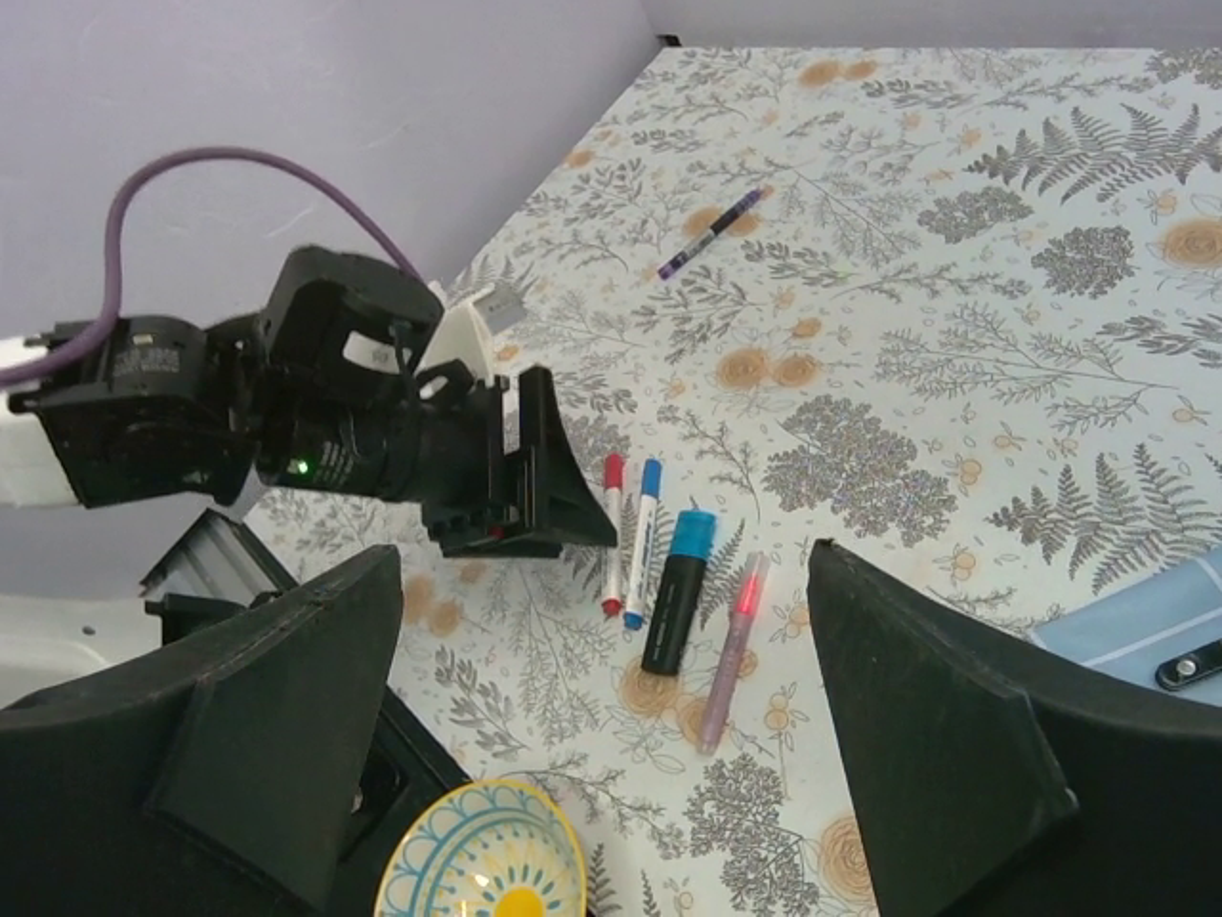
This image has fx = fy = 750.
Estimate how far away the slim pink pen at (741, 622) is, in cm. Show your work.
Physical span ≈ 12.0 cm
Edge pixels: (705, 754), (761, 552)
Span in the image = √((761 − 705)² + (754 − 552)²) = 210 px
Distance from the camera = focal length × physical span ÷ span in the image = 750 × 12.0 ÷ 210 = 42.9 cm
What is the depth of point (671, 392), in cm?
57.2
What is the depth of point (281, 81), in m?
0.649
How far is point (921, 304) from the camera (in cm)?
51.4
